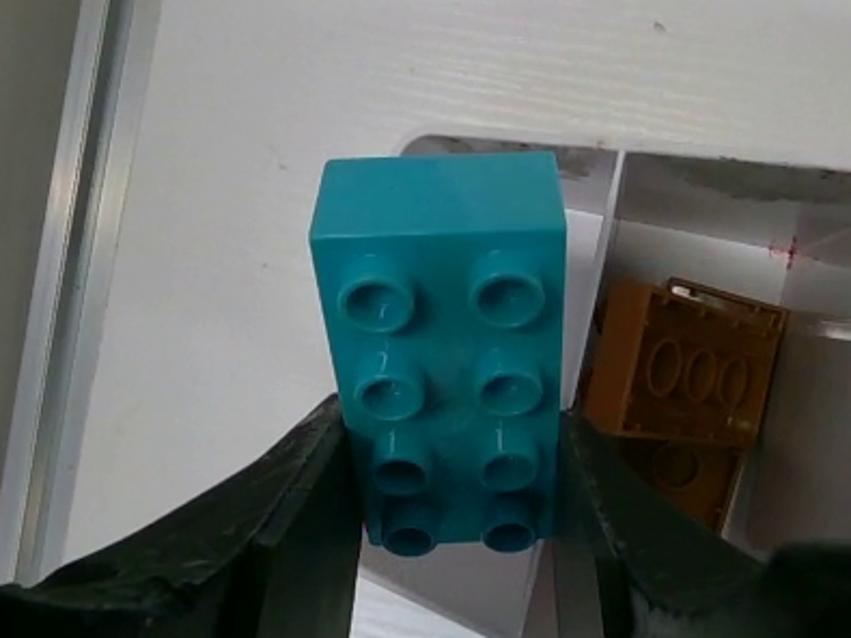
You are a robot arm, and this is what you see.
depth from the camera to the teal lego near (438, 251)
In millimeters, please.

104 millimeters.

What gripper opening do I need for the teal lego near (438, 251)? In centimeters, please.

3.1 centimeters.

